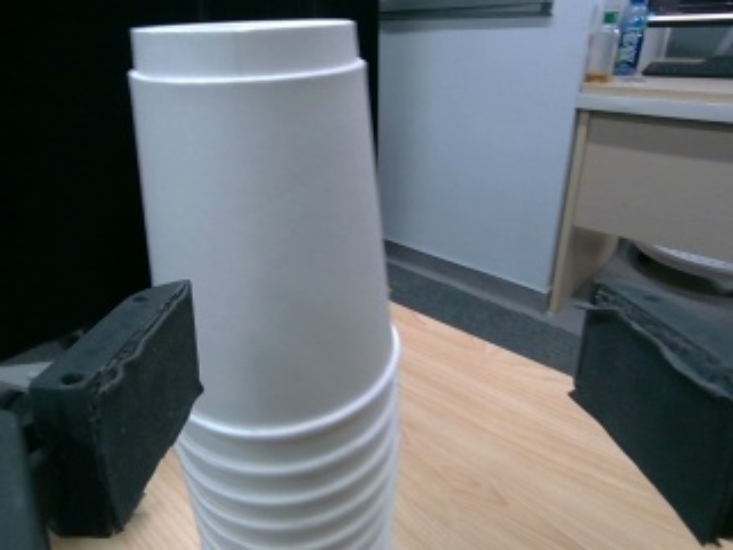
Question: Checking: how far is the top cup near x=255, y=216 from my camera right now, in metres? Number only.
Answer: 0.137

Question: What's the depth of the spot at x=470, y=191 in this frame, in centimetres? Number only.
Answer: 174.4

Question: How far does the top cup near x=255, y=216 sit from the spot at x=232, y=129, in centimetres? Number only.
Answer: 2.4

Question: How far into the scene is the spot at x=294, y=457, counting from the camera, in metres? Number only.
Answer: 0.165

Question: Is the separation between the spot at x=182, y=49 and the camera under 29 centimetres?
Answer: yes

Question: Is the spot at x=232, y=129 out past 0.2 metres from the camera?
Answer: no

